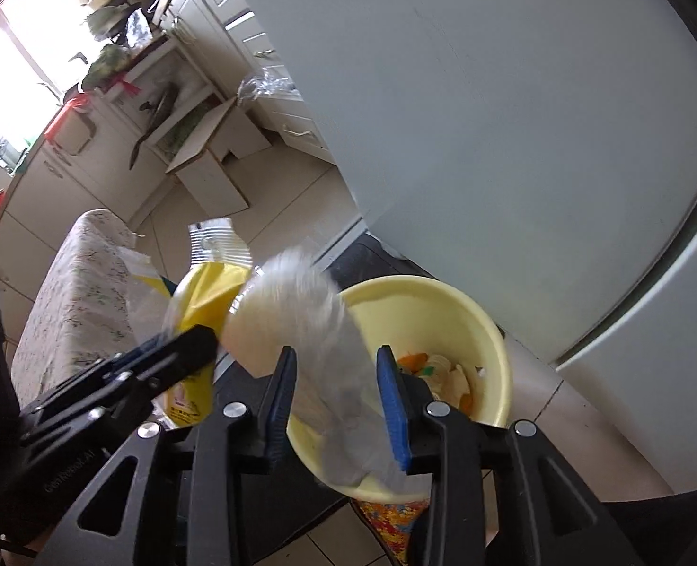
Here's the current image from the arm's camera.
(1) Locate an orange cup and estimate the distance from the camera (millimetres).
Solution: not in view
(2) Give the depth of the yellow bin relative to the camera. Use millimetres. Leave out the unit.
Solution: 247
